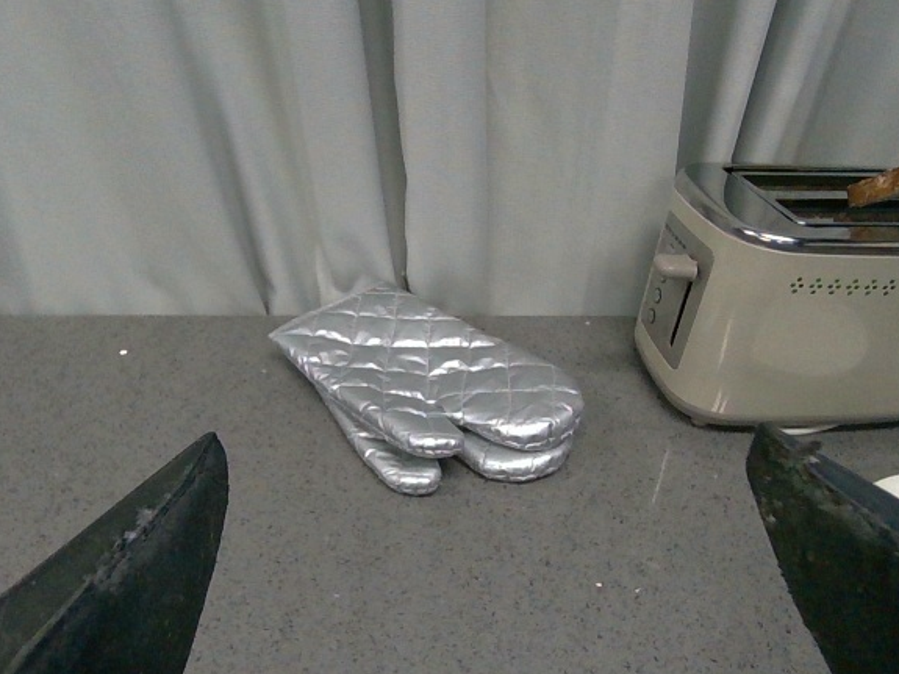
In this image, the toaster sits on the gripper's right.
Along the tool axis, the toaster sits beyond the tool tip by 32 cm.
